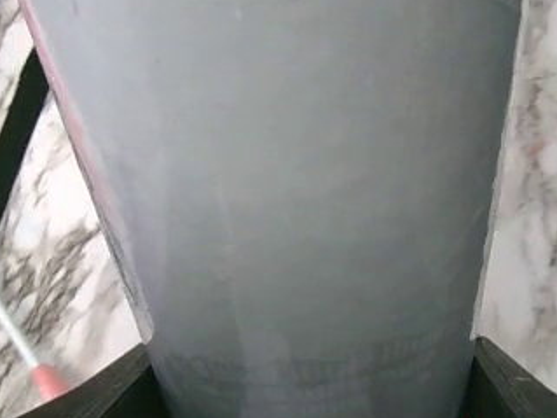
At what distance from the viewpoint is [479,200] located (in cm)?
9.7

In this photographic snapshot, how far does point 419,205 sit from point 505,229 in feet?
0.777

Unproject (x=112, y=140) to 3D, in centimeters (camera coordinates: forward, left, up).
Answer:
(8.5, 2.0, 0.8)

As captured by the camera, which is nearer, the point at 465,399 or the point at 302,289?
the point at 302,289

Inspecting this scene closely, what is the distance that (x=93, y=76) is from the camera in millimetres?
81

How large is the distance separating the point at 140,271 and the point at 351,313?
3.1 centimetres

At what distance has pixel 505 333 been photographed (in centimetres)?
30.3

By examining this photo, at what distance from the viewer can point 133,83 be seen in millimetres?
79

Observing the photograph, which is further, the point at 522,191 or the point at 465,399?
the point at 522,191

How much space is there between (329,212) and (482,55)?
0.027 m

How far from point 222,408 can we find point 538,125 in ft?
0.821

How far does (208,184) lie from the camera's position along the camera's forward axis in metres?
0.084

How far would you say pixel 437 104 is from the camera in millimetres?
83

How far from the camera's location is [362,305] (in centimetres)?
9.3

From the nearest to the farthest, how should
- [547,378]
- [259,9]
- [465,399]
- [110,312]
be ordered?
[259,9], [465,399], [547,378], [110,312]

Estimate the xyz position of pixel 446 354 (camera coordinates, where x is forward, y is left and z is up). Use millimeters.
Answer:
(109, -28, -24)

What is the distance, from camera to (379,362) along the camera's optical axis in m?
0.100

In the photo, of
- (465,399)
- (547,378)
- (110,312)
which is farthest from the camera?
(110,312)

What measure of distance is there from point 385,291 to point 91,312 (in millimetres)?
295

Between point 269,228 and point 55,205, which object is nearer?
point 269,228

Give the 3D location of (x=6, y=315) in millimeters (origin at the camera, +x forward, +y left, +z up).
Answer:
(366, 140, -56)

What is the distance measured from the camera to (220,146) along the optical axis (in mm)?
81

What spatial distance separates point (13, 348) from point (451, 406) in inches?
12.17
